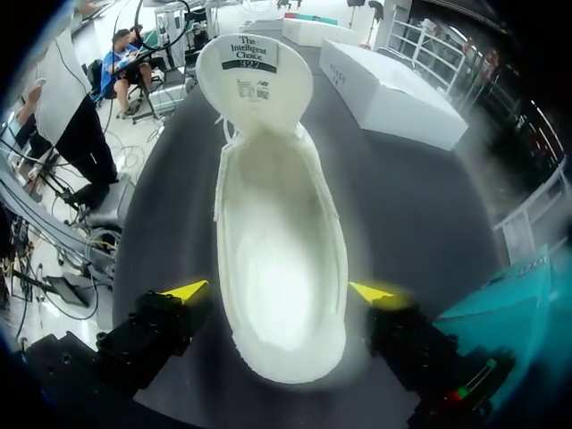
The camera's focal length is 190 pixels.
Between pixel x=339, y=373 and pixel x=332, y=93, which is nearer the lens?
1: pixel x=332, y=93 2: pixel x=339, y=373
2
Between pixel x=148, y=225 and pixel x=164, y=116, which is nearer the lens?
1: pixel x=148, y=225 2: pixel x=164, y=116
1
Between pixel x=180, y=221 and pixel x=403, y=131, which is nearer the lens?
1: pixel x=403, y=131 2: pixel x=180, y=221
2
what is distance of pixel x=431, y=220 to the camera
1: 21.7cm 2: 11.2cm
1
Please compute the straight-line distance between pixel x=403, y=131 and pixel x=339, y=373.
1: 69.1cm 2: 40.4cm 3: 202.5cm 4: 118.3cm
2
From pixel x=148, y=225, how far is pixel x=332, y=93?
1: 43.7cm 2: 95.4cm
1
